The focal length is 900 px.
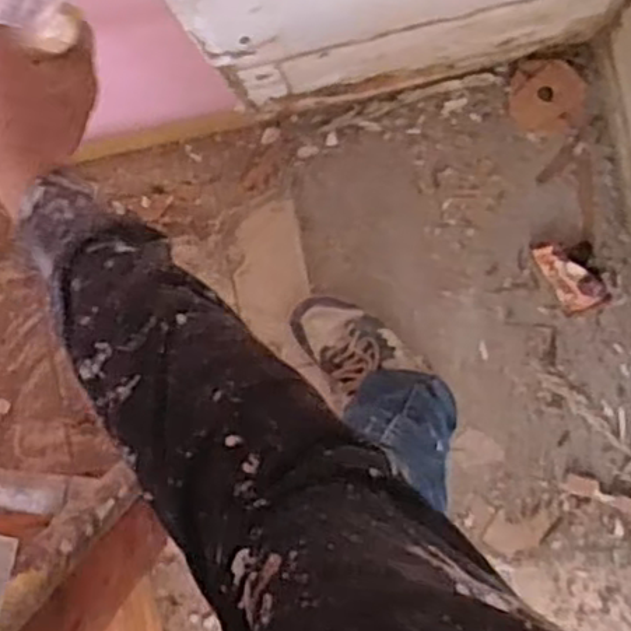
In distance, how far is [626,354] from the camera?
1.342 m

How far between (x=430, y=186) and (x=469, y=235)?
9.4 cm

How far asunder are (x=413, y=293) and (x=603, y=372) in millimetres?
292

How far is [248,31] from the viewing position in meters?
0.935

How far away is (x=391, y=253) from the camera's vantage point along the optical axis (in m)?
1.404

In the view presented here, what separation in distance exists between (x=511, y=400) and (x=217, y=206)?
536mm

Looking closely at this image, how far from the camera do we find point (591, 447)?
1.368 metres

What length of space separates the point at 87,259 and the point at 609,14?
98.8 cm

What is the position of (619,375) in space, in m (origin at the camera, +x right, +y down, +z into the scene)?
(0.431, 0.083, 1.351)

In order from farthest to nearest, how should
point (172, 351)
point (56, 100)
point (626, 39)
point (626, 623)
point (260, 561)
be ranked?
point (626, 623) > point (626, 39) > point (56, 100) > point (172, 351) > point (260, 561)

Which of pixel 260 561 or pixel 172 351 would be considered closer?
pixel 260 561

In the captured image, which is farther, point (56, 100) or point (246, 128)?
point (246, 128)

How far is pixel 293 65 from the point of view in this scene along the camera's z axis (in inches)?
43.72

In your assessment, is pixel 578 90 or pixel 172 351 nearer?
pixel 172 351

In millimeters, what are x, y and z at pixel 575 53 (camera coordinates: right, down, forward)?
(378, -385, 1342)

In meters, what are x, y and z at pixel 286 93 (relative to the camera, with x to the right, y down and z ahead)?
(-0.042, -0.312, 1.243)

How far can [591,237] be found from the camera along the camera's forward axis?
1.374m

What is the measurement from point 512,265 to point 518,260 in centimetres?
1.1

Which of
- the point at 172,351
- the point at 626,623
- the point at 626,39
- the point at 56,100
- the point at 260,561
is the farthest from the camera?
the point at 626,623

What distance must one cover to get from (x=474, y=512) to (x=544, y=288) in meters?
0.346

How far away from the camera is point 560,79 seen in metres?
1.352

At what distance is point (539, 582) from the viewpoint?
53.69 inches

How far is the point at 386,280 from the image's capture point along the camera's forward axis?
1.412 metres
